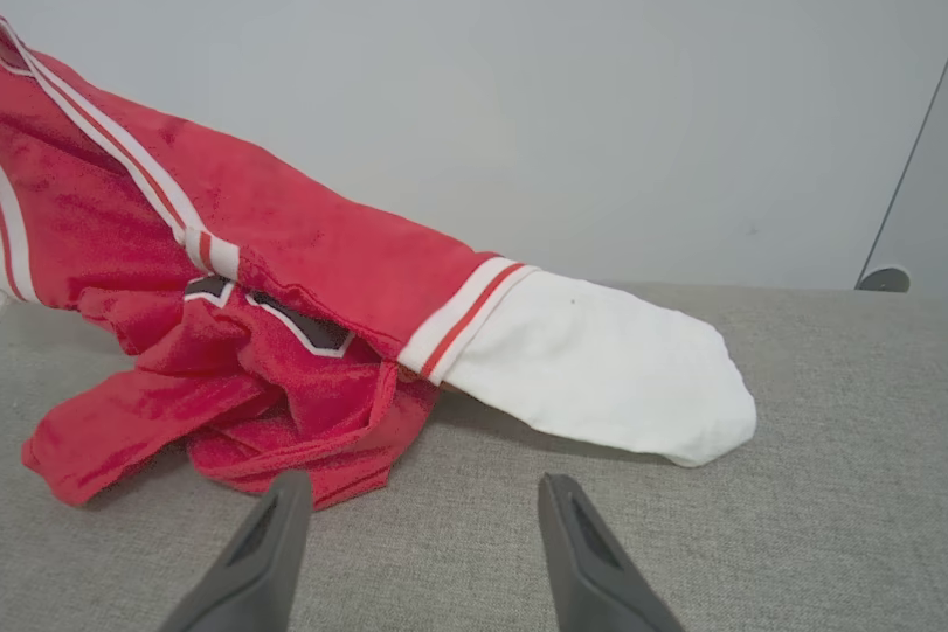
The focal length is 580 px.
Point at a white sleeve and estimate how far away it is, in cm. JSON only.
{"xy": [587, 361], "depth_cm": 22.8}
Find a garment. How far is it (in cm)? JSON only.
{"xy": [88, 206], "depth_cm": 25.7}
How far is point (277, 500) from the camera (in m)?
0.10
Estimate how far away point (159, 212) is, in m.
0.23
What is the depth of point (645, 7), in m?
0.42
